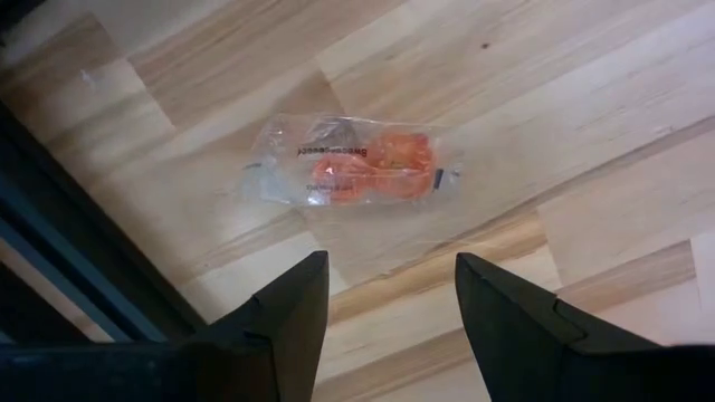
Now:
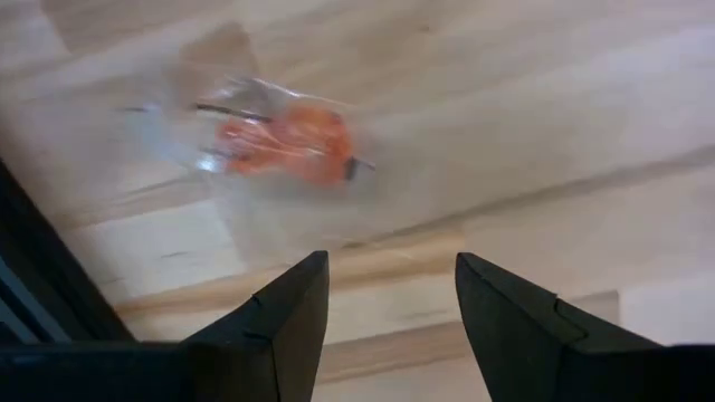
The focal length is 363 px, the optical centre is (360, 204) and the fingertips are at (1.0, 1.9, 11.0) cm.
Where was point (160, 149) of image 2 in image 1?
[273, 194]
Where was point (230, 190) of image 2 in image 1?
[328, 218]
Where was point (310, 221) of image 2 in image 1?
[402, 232]
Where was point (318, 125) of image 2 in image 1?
[406, 147]
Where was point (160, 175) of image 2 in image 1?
[264, 217]
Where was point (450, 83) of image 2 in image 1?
[513, 86]
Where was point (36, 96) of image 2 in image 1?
[148, 170]
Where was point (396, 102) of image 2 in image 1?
[470, 112]
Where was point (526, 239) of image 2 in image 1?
[596, 210]
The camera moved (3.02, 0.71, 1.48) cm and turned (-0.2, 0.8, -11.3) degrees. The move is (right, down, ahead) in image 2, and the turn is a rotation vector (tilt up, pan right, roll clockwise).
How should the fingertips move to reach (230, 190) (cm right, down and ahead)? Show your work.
Match in image 1: (328, 218)
Lens distortion: small
With the camera's turn undone = (328, 218) rotated by (0.2, -0.8, 11.3) degrees = (321, 210)
Parallax in x = 321 - 230 = 91 px
Pixels from centre = 321 - 360 = -39 px
Depth = (focal length · move right - pixels from centre · move ahead) / parallax = (363 · 3.02 - (-39) · 1.48) / 91 = (1096.26 - (-57.72)) / 91 = 1153.98 / 91 = 12.7 cm
Right of the camera = (x - centre x) · depth / focal length = (230 - 360) · 12.7 / 363 = -4.5 cm
Down from the camera = (y - centre y) · depth / focal length = (190 - 204) · 12.7 / 363 = -0.5 cm
Offset = (right, down, depth) - fingertips = (-4.5, -0.5, 12.7) - (1.0, 1.9, 11.0) = (-5.5, -2.4, 1.7) cm
Is that point where the fingertips would close? no
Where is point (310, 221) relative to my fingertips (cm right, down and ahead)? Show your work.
Match in image 1: (402, 232)
Lens distortion: small
With the camera's turn undone = (402, 232) rotated by (0.2, -0.8, 11.3) degrees = (391, 238)
Parallax in x = 391 - 310 = 81 px
Pixels from centre = 391 - 360 = 31 px
Depth = (focal length · move right - pixels from centre · move ahead) / parallax = (363 · 3.02 - 31 · 1.48) / 81 = (1096.26 - 45.88) / 81 = 1050.38 / 81 = 13.0 cm
Right of the camera = (x - centre x) · depth / focal length = (310 - 360) · 13.0 / 363 = -1.8 cm
Down from the camera = (y - centre y) · depth / focal length = (221 - 204) · 13.0 / 363 = 0.6 cm
Offset = (right, down, depth) - fingertips = (-1.8, 0.6, 13.0) - (1.0, 1.9, 11.0) = (-2.8, -1.3, 2.0) cm
Is that point where the fingertips would close? no
